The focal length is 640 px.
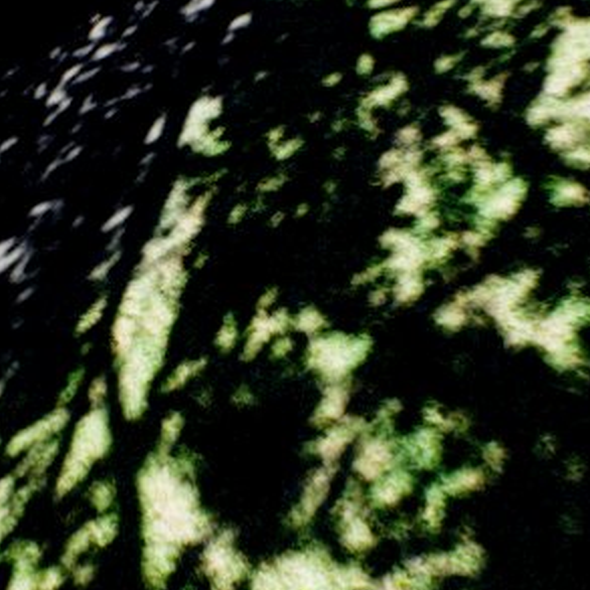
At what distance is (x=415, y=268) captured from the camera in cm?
488

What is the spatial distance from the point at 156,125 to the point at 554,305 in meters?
4.14

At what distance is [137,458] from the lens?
475 centimetres

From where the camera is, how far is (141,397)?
4.98 meters

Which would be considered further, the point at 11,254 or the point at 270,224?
the point at 11,254

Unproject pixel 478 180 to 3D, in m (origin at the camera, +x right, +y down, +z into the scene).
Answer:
(1.38, -0.91, 5.10)

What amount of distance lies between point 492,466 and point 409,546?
68 cm

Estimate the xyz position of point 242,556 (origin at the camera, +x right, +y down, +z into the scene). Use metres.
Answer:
(-0.36, 1.61, 4.24)

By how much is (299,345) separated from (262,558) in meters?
1.42

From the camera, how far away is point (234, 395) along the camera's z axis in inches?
188

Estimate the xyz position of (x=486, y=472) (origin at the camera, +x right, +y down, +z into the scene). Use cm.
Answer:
(109, 101, 412)

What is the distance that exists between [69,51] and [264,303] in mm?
4879

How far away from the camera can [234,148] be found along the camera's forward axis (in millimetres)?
6005

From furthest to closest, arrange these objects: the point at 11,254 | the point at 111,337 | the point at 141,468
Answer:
1. the point at 11,254
2. the point at 111,337
3. the point at 141,468

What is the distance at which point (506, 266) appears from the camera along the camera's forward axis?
4702mm

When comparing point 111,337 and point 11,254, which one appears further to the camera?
point 11,254

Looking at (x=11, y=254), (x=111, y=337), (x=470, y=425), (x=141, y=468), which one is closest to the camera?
(x=470, y=425)

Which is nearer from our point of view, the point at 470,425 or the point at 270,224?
the point at 470,425

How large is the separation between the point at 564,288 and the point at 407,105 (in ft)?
6.97

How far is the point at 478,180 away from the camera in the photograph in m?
5.10

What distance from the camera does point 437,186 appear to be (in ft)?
17.0

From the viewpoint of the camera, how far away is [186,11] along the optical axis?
737 centimetres

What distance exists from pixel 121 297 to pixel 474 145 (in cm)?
319
